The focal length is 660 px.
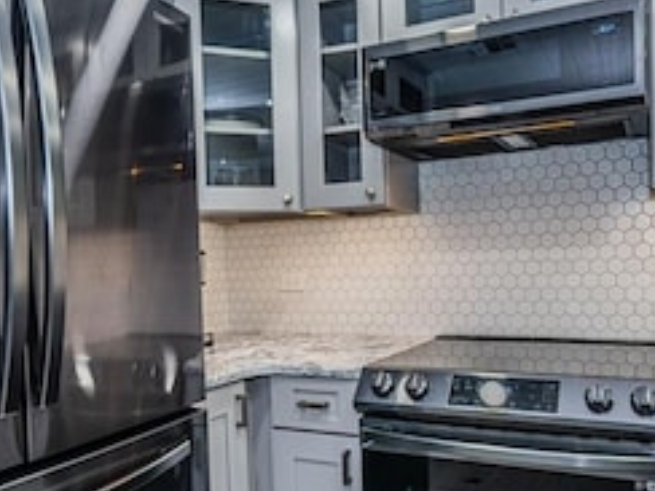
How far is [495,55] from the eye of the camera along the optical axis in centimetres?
190

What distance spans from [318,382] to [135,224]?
79 cm

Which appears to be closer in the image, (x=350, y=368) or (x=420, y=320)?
(x=350, y=368)

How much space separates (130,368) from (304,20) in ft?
5.01

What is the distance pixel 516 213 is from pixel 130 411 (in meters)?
1.51

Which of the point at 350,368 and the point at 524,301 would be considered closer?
the point at 350,368

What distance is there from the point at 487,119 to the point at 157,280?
1032 millimetres

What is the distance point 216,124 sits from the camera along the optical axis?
2.42 meters

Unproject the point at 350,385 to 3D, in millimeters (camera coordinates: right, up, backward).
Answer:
(78, -413, -1907)

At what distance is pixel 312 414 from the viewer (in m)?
1.97

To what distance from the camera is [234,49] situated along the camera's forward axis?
2.44 metres

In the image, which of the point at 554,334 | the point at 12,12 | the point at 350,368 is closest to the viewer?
the point at 12,12

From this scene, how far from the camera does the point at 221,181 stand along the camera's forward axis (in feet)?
7.82

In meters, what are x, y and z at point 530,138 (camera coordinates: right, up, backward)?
(0.66, 0.34, -2.08)

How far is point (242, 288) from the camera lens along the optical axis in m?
2.91

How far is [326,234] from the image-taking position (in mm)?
2719

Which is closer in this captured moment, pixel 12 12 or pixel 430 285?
pixel 12 12

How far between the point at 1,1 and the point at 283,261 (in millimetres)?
1782

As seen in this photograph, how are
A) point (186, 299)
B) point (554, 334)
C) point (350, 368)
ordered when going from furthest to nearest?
point (554, 334) → point (350, 368) → point (186, 299)

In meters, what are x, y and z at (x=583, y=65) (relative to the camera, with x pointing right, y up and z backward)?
(0.72, 0.49, -1.78)

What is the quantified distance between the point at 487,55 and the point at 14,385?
58.0 inches

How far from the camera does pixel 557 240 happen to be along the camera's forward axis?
7.39ft

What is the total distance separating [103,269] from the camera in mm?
1336
